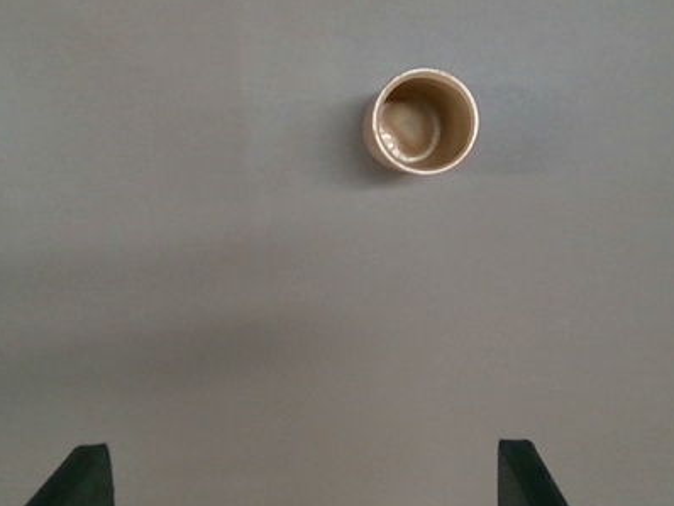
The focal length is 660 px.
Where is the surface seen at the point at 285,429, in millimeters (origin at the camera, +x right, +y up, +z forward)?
(-51, -172, 657)

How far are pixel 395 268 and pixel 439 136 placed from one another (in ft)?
0.437

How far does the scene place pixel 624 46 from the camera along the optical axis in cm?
60.4

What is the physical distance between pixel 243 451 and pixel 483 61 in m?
0.444

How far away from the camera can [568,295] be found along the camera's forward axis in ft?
2.101

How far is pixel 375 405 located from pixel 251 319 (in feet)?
0.487

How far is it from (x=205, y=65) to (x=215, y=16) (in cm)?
4.6

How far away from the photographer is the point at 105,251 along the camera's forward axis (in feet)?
2.069

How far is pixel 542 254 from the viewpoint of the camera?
634 millimetres

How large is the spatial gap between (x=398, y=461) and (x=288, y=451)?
0.360ft

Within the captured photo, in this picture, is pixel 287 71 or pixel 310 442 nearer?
pixel 287 71

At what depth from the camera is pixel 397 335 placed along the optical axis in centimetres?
64.5

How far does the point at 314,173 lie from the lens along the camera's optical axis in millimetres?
621

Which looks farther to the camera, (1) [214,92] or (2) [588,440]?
(2) [588,440]

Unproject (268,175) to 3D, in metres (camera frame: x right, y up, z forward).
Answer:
(-0.065, 0.074, 0.621)

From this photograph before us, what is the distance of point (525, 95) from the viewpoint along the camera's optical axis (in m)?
0.611

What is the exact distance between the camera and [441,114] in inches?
22.94

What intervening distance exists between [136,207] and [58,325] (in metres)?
0.139

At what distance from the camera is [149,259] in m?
0.632

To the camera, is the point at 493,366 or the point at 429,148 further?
the point at 493,366

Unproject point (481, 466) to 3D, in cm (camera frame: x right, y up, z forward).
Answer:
(14.5, -21.3, 66.4)
